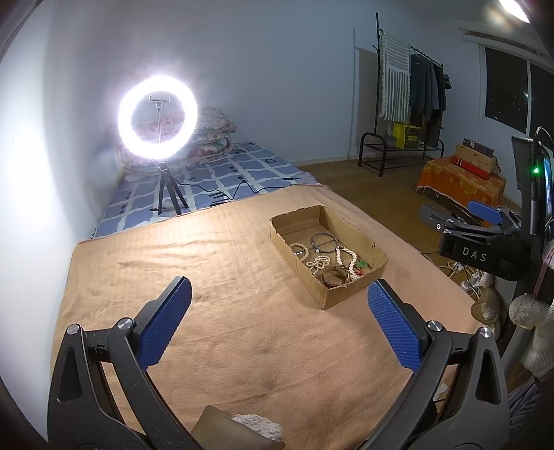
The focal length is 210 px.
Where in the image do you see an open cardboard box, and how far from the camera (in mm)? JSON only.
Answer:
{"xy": [348, 292], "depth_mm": 375}

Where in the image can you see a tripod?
(158, 116)

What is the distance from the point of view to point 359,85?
6.130 feet

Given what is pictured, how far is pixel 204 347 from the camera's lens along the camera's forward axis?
307 mm

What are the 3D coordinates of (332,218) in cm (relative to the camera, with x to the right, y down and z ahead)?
(14.8, -0.2, 55.9)

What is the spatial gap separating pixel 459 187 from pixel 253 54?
1928 millimetres

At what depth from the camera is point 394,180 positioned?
178.2 centimetres

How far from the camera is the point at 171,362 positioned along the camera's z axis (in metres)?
0.272

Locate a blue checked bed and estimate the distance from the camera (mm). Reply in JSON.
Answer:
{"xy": [222, 173], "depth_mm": 1053}

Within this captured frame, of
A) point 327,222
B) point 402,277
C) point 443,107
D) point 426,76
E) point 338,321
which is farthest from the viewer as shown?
point 443,107

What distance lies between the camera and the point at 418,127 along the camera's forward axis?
1929mm

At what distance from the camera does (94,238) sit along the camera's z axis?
58.5cm

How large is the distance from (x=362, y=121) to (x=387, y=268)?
2.180m

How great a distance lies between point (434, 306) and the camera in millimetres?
345

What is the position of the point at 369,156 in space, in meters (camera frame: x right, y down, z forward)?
(1.107, -0.748, 2.333)

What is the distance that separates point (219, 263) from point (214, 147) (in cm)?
92.3

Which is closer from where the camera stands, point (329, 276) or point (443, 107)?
point (329, 276)

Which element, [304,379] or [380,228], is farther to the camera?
[380,228]

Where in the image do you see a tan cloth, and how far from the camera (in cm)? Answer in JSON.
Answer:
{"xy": [215, 277], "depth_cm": 45.0}

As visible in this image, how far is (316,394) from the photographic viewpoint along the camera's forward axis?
237 mm

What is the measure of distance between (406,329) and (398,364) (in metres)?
0.315
